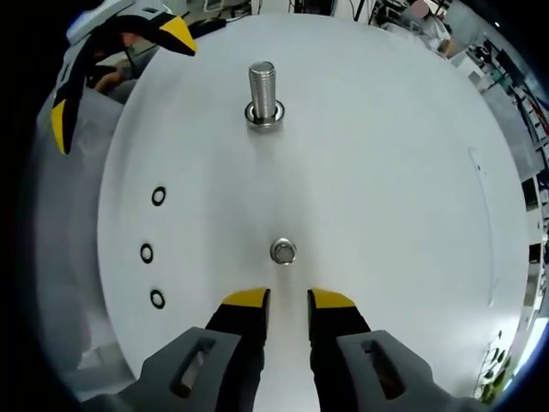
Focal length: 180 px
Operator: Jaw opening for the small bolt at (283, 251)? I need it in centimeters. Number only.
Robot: 2.0
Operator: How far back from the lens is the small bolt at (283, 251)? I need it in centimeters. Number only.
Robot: 13.6
